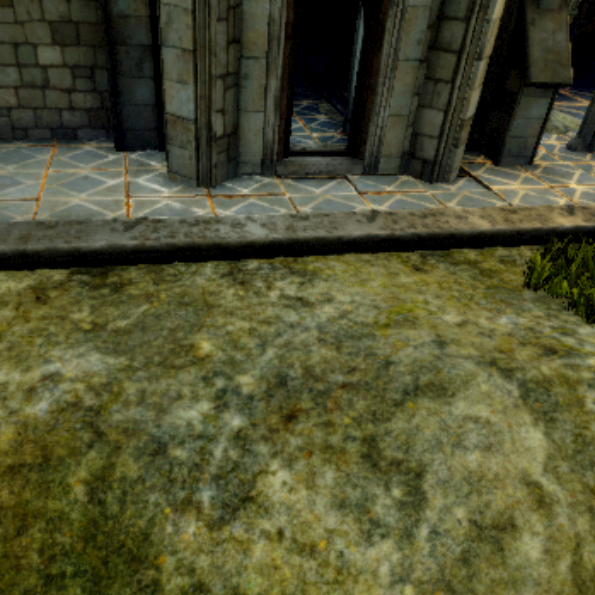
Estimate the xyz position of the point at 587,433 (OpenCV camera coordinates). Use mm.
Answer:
(2156, 1035, 4048)

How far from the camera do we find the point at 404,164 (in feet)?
29.5

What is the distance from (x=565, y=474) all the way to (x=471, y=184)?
6078mm

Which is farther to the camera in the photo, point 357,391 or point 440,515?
point 357,391

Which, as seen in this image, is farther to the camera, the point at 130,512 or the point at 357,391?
the point at 357,391

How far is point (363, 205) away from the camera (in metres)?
7.86

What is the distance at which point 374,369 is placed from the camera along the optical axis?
4614 mm

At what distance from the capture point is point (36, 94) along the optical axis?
8814mm

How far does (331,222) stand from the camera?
7.00 m

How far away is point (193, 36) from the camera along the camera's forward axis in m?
6.87

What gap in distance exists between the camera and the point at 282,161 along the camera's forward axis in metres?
8.48

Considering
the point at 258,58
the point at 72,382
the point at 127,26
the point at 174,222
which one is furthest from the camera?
the point at 127,26

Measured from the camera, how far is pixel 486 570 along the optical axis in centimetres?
344

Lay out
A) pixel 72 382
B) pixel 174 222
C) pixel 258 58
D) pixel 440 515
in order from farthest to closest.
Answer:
pixel 258 58
pixel 174 222
pixel 72 382
pixel 440 515

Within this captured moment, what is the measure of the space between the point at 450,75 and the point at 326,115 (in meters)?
3.99

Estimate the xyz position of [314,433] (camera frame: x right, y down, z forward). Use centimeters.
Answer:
(13, 108, 417)

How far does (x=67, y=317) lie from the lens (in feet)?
17.3

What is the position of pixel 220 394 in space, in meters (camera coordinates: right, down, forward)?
(-0.65, 0.84, 4.51)

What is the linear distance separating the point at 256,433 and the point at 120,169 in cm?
550

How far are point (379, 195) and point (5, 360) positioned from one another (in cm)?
557

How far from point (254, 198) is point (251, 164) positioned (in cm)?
79

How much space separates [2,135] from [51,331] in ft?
17.7
